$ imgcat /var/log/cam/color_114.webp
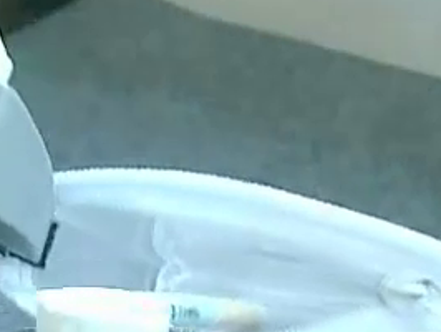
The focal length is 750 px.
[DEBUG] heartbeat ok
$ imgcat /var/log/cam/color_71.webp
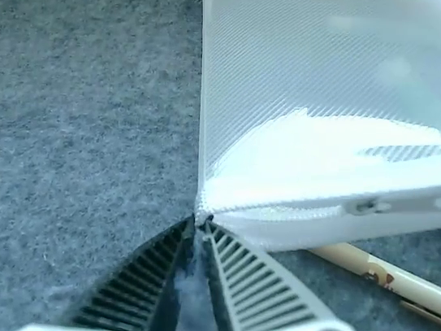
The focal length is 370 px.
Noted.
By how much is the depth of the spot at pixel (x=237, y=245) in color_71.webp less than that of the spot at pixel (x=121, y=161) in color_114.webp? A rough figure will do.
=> 39 cm.
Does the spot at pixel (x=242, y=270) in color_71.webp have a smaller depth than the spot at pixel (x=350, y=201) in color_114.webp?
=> Yep.
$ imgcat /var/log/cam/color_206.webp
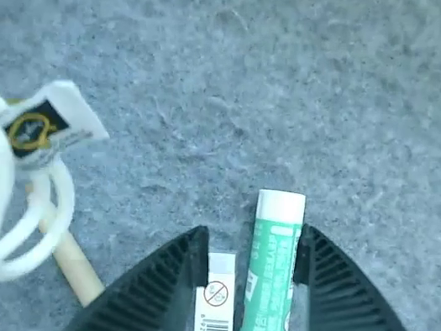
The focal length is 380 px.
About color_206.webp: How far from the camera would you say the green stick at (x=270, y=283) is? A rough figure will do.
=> 15 cm.
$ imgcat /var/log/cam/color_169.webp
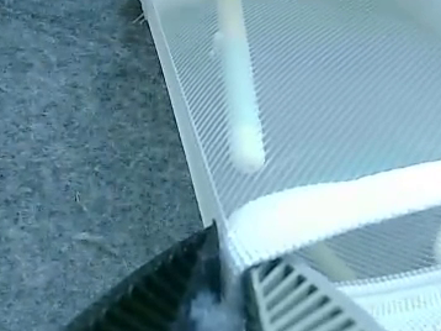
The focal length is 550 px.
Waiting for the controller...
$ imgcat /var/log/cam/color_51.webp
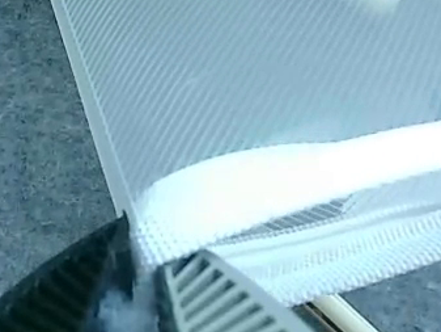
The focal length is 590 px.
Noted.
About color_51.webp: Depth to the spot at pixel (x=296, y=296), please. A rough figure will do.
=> 14 cm.
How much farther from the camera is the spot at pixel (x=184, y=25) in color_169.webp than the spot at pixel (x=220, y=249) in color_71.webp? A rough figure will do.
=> 15 cm.
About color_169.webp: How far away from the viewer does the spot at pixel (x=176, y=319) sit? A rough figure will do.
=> 10 cm.
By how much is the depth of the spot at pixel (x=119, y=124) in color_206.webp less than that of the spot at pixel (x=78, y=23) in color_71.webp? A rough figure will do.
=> 7 cm.
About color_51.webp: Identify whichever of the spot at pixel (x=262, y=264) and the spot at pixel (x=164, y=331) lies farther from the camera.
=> The spot at pixel (x=262, y=264).
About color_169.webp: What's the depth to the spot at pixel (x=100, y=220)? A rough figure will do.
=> 28 cm.
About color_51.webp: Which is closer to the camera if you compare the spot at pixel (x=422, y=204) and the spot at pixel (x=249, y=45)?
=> The spot at pixel (x=422, y=204).
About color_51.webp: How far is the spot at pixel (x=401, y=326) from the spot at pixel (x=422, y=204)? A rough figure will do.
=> 14 cm.
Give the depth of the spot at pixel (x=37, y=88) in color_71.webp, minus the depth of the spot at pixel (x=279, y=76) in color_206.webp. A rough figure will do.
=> 5 cm.
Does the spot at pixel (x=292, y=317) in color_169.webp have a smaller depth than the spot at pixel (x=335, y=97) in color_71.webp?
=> Yep.
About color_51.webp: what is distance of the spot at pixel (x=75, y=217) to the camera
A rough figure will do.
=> 25 cm.
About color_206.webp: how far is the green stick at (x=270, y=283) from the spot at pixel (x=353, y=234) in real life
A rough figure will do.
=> 5 cm.
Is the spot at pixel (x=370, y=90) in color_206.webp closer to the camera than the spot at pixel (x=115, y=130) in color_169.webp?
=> Yep.
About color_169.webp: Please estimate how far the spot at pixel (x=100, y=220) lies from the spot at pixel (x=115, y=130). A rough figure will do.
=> 5 cm.
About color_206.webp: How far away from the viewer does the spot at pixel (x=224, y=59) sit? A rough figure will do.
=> 18 cm.
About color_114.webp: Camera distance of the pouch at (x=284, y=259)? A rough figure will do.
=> 18 cm.
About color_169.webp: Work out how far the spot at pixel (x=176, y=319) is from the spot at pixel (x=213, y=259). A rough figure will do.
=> 2 cm.
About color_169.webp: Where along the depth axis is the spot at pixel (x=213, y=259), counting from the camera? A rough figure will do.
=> 12 cm.
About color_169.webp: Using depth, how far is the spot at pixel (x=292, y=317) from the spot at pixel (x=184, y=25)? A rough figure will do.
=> 19 cm.
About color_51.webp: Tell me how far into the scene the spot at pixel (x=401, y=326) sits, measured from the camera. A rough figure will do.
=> 27 cm.
